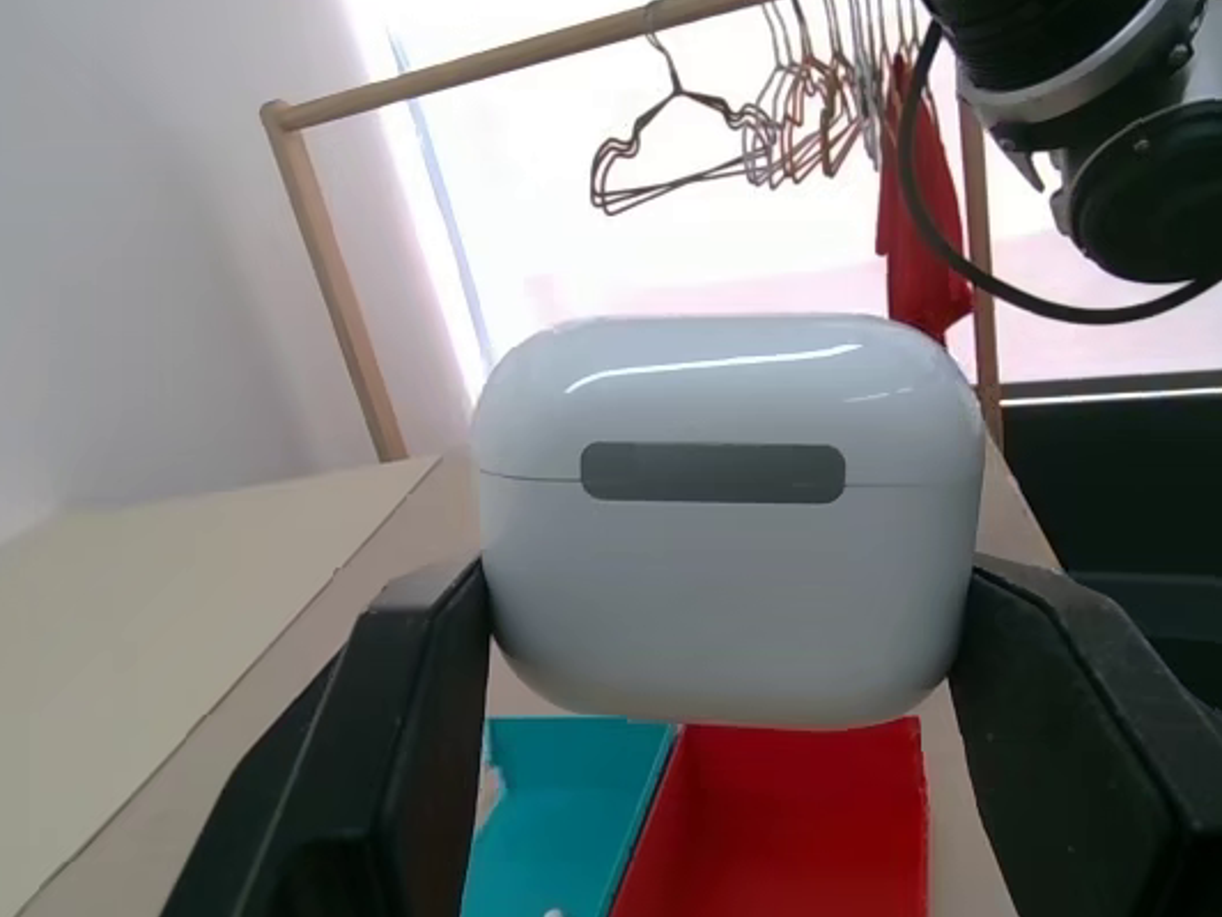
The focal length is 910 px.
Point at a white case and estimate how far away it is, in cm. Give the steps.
Pixel: (690, 566)
Edge pixels: (483, 520), (977, 520)
Size in pixels = 977 - 483 = 494 px
Physical size ≈ 4.8 cm
Distance from the camera = focal length · physical size / size in pixels = 910 · 4.8 / 494 = 8.8 cm
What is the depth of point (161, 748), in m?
0.440
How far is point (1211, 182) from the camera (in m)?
0.247
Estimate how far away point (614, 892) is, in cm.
24.2
